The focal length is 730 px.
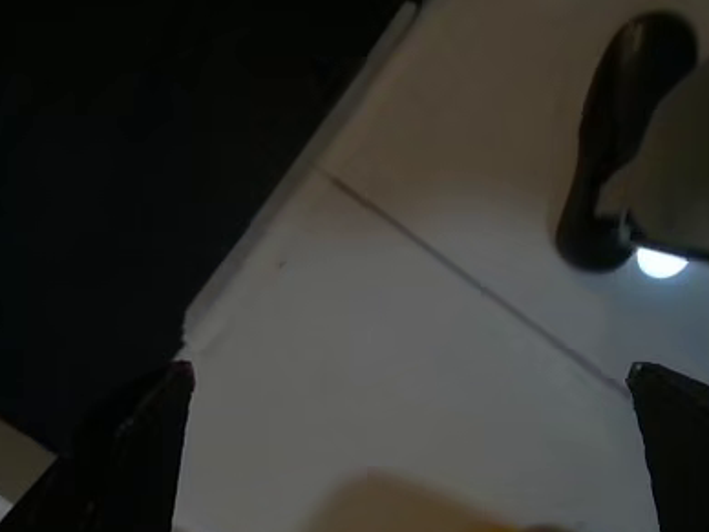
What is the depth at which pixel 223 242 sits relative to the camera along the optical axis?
1.991 feet

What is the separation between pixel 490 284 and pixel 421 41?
0.20 metres

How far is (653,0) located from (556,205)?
0.16m

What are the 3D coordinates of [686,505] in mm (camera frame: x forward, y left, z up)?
(92, -43, -31)

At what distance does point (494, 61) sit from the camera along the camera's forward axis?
561 millimetres

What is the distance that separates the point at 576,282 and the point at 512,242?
6.3 cm

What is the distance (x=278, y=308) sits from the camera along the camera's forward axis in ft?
2.03

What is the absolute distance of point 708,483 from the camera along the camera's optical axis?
86mm

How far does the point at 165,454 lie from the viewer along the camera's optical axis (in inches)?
3.86

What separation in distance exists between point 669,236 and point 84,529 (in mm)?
290

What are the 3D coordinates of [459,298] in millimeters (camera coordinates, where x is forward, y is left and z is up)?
(606, -87, -28)

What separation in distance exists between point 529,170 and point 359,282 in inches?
6.38

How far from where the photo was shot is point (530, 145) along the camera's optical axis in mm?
575

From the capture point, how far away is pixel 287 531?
2.174 ft

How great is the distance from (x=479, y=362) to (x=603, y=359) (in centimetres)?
10.4

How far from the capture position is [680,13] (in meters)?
0.54

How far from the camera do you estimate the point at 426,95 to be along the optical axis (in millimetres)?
571

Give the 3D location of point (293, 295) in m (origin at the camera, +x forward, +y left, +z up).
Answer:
(0.614, 0.051, -0.025)
